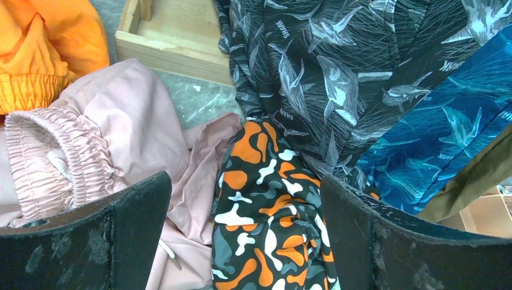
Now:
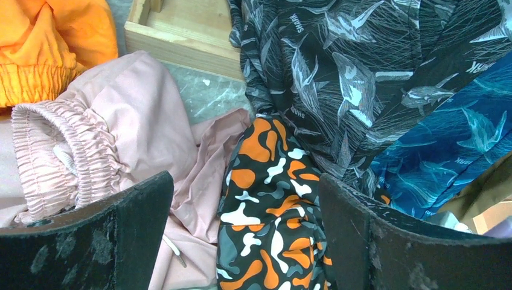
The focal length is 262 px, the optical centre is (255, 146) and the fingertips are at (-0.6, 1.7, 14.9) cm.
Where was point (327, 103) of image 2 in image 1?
[314, 104]
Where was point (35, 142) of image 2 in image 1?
[29, 149]
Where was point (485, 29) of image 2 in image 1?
[454, 30]
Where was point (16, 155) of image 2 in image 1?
[9, 162]
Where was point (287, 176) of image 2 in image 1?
[278, 175]
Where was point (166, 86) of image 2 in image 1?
[157, 92]
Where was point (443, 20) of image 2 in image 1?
[416, 23]
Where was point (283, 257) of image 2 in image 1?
[276, 255]
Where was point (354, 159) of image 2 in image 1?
[342, 157]
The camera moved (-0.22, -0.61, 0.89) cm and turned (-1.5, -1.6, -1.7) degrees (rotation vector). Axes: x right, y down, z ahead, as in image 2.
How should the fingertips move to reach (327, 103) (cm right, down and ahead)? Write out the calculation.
In image 1: (314, 104)
Lens distortion: small
Without the rotation = (314, 104) rotated by (1.5, 1.6, 1.7) degrees = (323, 99)
Parallax in x = 323 − 327 = -4 px, too small to triangulate
Depth by eye ≈ 28.4 cm
Right of the camera = (x − centre x) × depth / focal length = (327 − 255) × 28.4 / 262 = 7.8 cm
Down from the camera = (y − centre y) × depth / focal length = (103 − 146) × 28.4 / 262 = -4.7 cm
Offset = (right, down, depth) − fingertips = (7.8, -4.7, 28.4) − (-0.6, 1.7, 14.9) = (8.4, -6.4, 13.5) cm
Between the fingers? no
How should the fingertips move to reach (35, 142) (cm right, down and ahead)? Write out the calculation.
In image 1: (29, 149)
Lens distortion: small
Without the rotation = (29, 149) rotated by (1.5, 1.6, 1.7) degrees = (41, 136)
Parallax in x = 41 − 35 = 6 px, too small to triangulate
Depth by eye ≈ 23.4 cm
Right of the camera ≈ -19.9 cm
Down from the camera ≈ -0.3 cm
Offset = (right, down, depth) − fingertips = (-19.9, -0.3, 23.4) − (-0.6, 1.7, 14.9) = (-19.3, -2.0, 8.5) cm
Between the fingers? no
